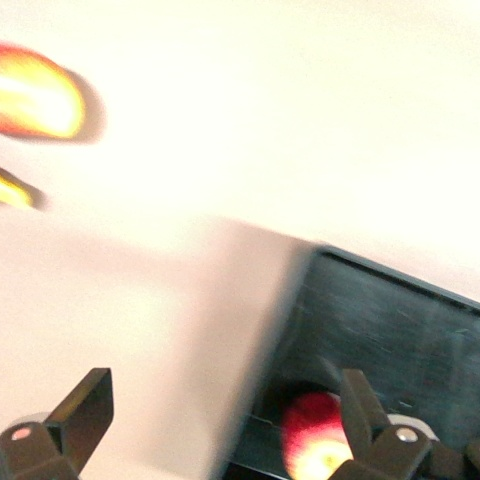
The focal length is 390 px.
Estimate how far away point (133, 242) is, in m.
0.339
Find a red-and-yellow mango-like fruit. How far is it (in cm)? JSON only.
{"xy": [6, 87], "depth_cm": 27.6}
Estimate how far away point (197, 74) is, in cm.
31.9
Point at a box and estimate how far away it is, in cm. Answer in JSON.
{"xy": [448, 340], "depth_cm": 34.4}
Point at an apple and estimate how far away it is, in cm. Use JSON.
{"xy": [313, 437], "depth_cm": 29.1}
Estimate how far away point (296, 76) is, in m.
0.318
